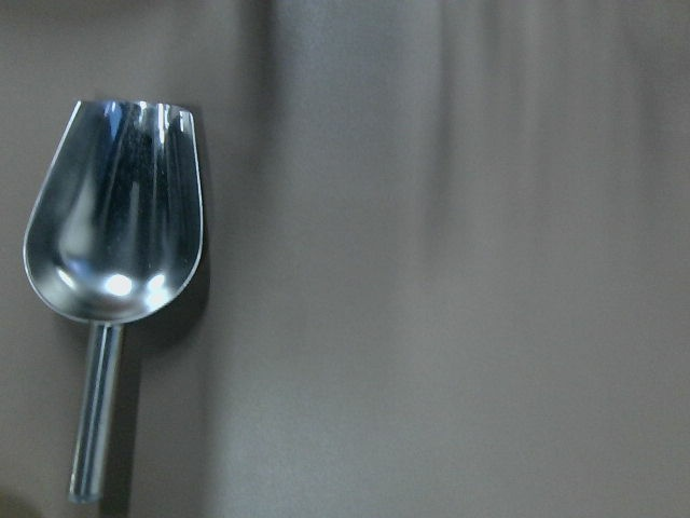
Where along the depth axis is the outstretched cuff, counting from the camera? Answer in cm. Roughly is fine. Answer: I don't see the outstretched cuff anywhere in the frame.
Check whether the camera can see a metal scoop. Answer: yes
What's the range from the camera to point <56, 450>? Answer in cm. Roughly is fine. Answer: It's 31 centimetres away.
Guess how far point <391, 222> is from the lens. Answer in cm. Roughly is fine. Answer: 34 centimetres or so.
